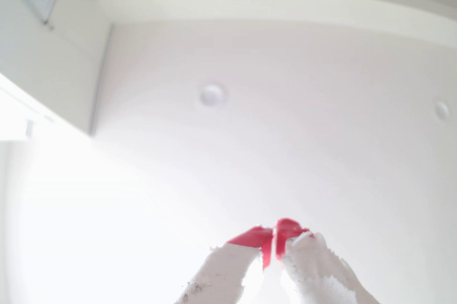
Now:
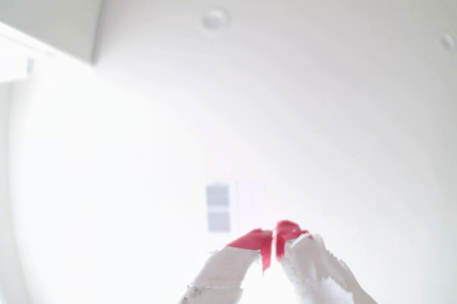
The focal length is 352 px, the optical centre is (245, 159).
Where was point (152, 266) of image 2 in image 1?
out of view
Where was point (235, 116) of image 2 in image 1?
[230, 195]
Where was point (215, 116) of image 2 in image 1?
[210, 194]
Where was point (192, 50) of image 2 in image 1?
[188, 128]
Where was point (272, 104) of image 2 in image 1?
[266, 183]
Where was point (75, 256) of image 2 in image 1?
out of view
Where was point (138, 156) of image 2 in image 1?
[134, 229]
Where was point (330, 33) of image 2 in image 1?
[324, 110]
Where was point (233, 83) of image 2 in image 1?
[228, 162]
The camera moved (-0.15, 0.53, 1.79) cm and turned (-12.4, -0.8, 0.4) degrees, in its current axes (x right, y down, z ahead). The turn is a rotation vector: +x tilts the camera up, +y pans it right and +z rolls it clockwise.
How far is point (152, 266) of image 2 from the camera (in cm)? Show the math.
Match in image 1: out of view, so can't triangulate
Estimated depth ≈ 78.7 cm
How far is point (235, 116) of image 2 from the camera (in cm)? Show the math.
Match in image 1: (230, 195)
Lens distortion: small
Corrected for the turn = (230, 195) rotated by (12.4, 0.8, -0.4) degrees = (235, 119)
Shift in y = 119 - 116 = 3 px, too small to triangulate
Estimated depth ≈ 75.6 cm
